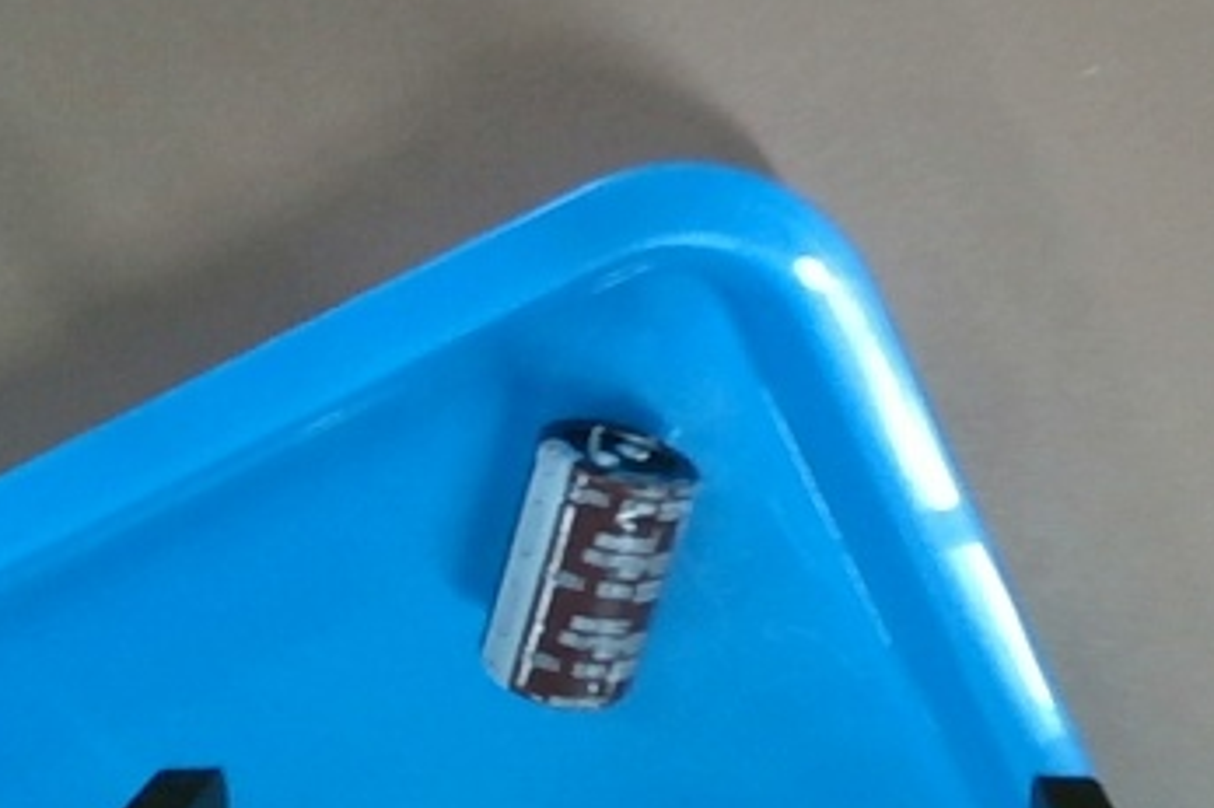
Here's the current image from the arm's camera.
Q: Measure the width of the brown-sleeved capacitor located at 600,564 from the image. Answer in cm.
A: Roughly 2.7cm.
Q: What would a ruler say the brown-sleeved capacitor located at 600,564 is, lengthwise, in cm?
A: It comes to about 5.1cm.
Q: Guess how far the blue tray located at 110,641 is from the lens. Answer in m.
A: It's roughly 0.256m from the lens.
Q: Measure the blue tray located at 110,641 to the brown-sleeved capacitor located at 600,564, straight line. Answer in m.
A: Roughly 0.099m in a straight line.
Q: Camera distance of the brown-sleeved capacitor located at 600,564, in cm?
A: About 23.4cm from the camera.
